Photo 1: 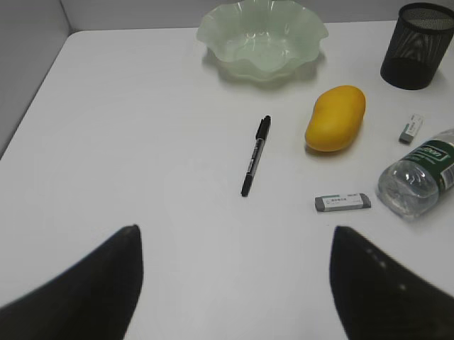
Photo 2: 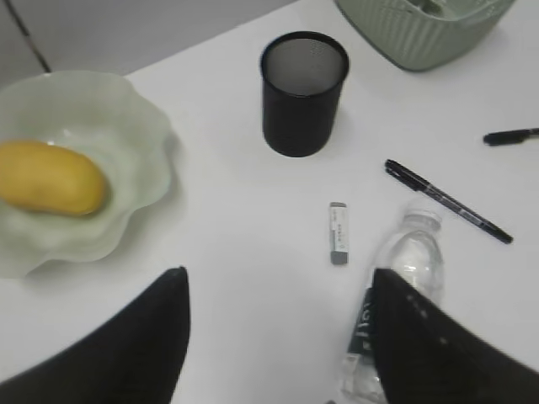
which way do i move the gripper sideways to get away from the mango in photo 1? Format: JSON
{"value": "left"}
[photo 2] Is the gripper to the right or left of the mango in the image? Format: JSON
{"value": "right"}
